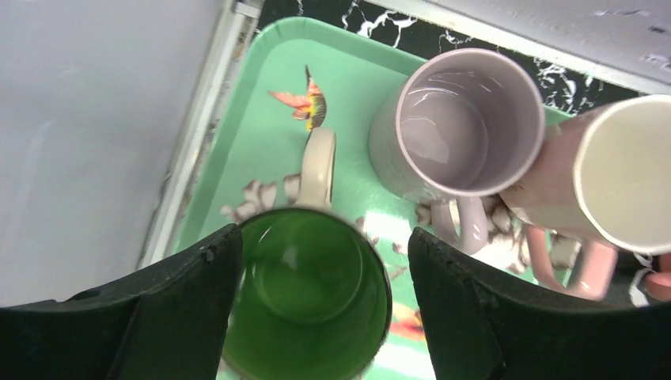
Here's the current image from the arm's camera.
Q: Versus the green tray near (261, 143), is the pink mug near (625, 170) further right or further left in the image?
Options: left | right
A: right
Q: For the pink mug near (625, 170) to end up at the purple mug near (466, 119), does it shift right or left?
Options: left | right
A: left
Q: Quick one: is the purple mug near (466, 119) closer to the lens than the pink mug near (625, 170), or farther?
Options: closer | farther
A: farther
Q: Is the gripper's fingertip position past the green tray near (261, 143) after moving 0.2 metres forward?
Options: No | Yes
A: Yes
